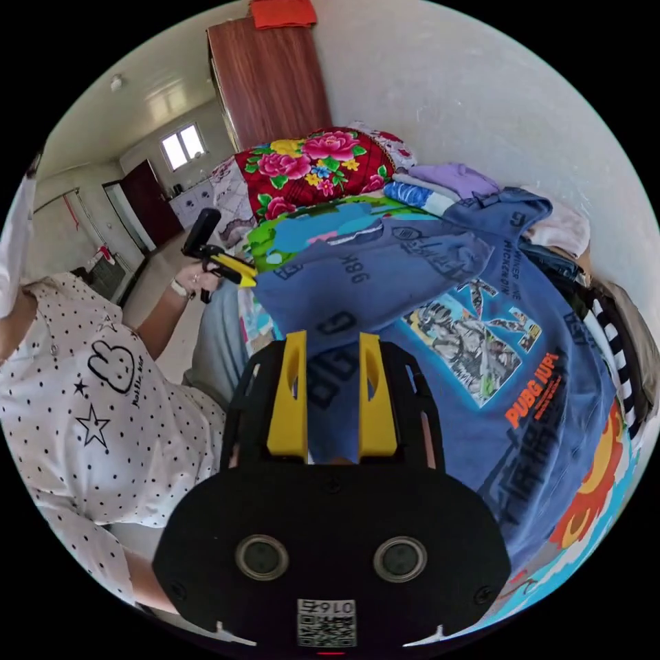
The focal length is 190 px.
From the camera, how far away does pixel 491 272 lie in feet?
0.991

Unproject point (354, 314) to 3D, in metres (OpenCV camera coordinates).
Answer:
(0.036, -0.033, 0.286)

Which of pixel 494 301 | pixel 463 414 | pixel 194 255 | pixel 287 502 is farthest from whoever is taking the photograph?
pixel 194 255

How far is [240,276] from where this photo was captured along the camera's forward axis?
1.125 ft

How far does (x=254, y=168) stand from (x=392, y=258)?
2.314 feet

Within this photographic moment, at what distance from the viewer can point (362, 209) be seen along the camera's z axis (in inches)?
21.94

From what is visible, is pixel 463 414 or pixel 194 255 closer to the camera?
pixel 463 414

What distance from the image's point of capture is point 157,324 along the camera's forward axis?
0.352m

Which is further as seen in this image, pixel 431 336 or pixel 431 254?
pixel 431 254

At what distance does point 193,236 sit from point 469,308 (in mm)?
535

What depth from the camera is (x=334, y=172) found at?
589mm

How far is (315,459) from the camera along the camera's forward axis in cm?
19.1

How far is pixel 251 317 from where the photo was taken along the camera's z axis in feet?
1.271

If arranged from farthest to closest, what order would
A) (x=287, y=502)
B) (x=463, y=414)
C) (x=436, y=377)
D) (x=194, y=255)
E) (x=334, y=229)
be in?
(x=334, y=229), (x=194, y=255), (x=436, y=377), (x=463, y=414), (x=287, y=502)

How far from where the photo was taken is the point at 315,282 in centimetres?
33.0

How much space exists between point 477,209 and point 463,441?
21.21 inches

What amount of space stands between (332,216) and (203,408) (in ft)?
2.069

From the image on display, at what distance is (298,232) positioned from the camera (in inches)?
20.33

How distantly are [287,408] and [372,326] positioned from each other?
217 millimetres

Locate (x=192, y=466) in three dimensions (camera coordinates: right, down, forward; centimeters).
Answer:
(-21.9, 20.6, 21.9)

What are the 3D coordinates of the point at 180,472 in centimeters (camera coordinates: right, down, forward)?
(-22.3, 20.2, 19.1)

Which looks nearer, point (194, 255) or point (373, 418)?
point (373, 418)

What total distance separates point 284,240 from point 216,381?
1.393ft
